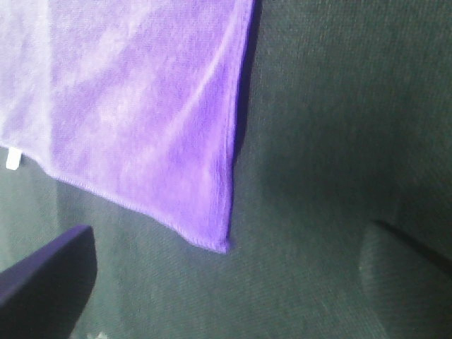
measured fingertip distance to the towel @ (128,106) (inches): 5
